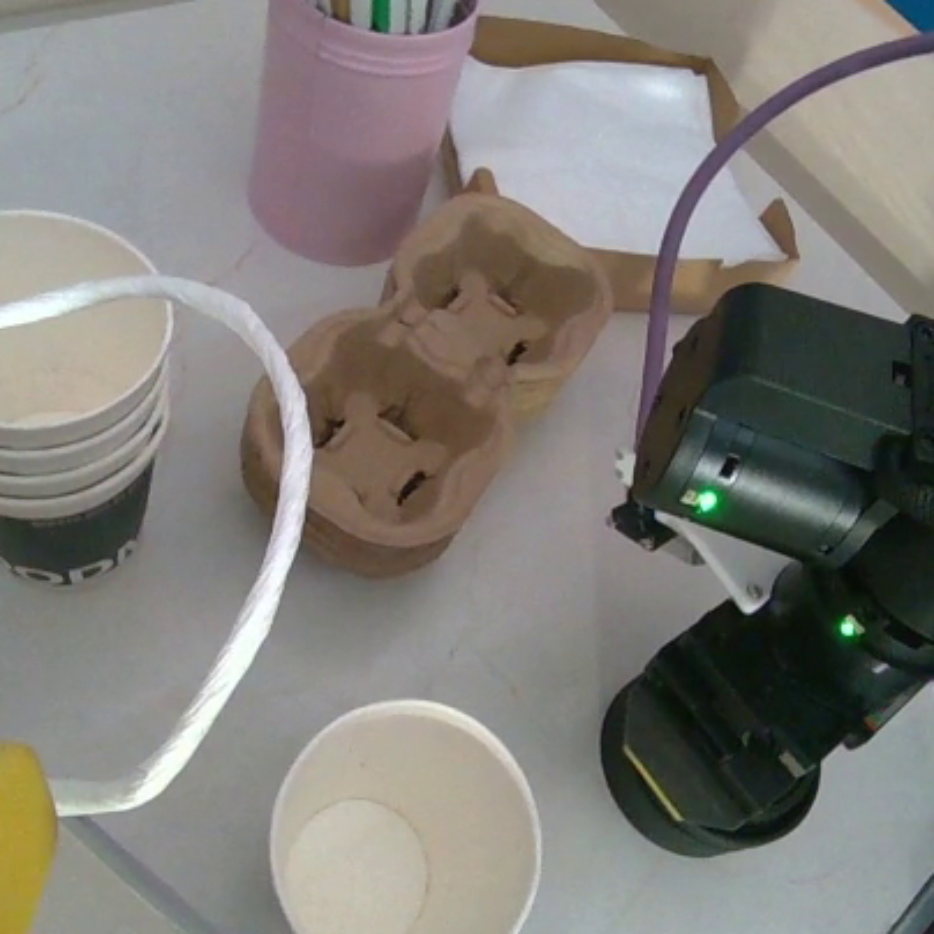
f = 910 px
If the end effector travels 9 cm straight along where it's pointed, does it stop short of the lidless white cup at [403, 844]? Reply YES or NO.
YES
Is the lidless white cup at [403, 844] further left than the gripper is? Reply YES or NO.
YES
